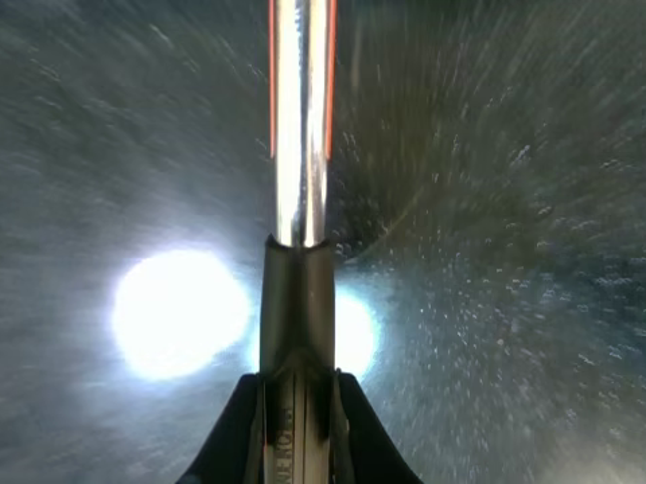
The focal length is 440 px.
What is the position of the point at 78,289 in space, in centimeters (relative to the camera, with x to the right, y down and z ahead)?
(-9.8, 1.9, 17.0)

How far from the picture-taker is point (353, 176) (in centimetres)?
16.3

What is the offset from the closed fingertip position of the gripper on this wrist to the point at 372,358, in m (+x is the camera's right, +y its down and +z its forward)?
(0.025, 0.015, 0.076)

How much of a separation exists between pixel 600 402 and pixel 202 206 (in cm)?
17.5

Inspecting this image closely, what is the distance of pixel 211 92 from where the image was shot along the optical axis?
0.518 feet

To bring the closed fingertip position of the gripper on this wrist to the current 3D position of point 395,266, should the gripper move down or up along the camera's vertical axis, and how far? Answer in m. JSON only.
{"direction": "up", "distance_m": 0.022}

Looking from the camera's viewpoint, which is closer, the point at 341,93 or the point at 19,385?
the point at 341,93

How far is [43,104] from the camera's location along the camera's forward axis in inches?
6.23

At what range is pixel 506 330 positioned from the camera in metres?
0.17

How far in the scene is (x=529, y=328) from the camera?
0.572ft

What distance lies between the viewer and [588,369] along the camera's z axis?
0.18 m

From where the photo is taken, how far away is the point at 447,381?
0.584 feet

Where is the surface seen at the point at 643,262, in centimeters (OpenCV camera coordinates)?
(11.9, 0.8, 17.1)

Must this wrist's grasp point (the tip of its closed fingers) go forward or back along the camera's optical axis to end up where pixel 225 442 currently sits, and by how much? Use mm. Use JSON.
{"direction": "back", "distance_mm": 31}

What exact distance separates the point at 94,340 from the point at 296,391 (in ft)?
0.39

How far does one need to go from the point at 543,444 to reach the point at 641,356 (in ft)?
0.17

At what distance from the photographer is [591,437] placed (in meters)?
0.18

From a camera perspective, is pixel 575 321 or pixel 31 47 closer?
pixel 31 47

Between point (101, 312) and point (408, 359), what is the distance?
0.12 m

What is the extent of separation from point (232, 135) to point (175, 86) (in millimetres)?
27

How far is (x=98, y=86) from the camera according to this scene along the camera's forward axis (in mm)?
157

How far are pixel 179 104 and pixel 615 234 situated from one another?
167 millimetres

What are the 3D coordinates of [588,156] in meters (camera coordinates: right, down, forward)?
(0.095, -0.031, 0.163)

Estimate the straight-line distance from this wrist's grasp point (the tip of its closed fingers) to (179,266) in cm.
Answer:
8.9
